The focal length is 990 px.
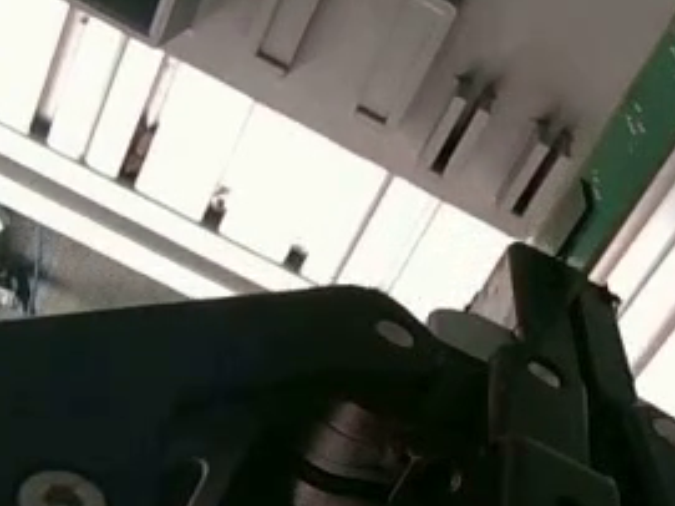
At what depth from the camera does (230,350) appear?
0.102m

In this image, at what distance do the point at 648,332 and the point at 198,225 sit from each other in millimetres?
207

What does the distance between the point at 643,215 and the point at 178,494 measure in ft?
1.142

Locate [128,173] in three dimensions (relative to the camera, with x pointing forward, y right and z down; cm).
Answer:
(45.4, -8.9, -3.3)

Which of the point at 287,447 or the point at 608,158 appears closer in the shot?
the point at 287,447

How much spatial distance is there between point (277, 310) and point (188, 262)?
0.357m

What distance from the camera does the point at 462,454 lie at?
0.115 m

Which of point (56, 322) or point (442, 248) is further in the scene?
point (442, 248)

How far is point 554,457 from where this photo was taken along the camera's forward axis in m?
0.097

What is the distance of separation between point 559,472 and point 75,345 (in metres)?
0.047

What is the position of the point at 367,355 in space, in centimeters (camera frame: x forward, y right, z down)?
(11.1, 0.3, 1.1)

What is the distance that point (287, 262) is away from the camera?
45.7 cm

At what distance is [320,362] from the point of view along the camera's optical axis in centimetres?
10.6

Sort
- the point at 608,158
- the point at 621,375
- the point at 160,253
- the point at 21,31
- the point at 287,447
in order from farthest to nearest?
the point at 160,253, the point at 21,31, the point at 608,158, the point at 621,375, the point at 287,447

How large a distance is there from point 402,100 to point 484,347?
270mm

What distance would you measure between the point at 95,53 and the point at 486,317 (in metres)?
0.315

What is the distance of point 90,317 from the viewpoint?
0.321 feet

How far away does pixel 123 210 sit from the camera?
45.6 centimetres

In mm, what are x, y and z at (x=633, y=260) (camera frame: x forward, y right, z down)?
(421, 129, 3)

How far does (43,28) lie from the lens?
42.9cm

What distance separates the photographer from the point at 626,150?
0.165 meters

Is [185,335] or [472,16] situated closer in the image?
[185,335]

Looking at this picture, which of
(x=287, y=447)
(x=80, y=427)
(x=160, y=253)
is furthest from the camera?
(x=160, y=253)
